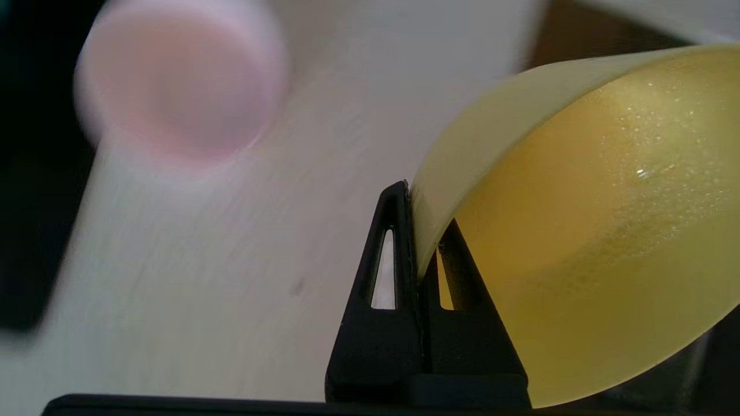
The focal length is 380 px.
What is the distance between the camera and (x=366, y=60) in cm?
30.1

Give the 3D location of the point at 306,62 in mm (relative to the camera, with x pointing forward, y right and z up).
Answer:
(294, -51, 114)

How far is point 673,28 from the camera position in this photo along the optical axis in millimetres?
346

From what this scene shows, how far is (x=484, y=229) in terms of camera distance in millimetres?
158

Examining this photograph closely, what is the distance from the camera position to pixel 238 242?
28.8 centimetres

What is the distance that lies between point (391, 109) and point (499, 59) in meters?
0.102

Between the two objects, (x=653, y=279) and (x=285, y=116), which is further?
(x=285, y=116)

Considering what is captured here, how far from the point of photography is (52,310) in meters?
0.271

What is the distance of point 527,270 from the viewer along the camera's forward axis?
0.163 meters

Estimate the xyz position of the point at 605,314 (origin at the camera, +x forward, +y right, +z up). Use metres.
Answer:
(0.148, 0.090, -0.040)

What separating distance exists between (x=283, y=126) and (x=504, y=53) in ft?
0.632

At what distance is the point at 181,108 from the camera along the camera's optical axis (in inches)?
10.83

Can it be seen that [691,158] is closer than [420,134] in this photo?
Yes

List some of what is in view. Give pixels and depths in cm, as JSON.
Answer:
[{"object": "wet yellow bowl", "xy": [578, 231], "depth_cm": 15.7}, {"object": "pink bowl", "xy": [180, 98], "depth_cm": 27.4}]

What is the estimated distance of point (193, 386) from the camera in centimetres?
28.4

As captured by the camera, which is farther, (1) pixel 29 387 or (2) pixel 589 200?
(1) pixel 29 387

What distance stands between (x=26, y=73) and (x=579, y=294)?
0.364 meters

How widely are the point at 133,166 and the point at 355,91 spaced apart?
0.571 ft
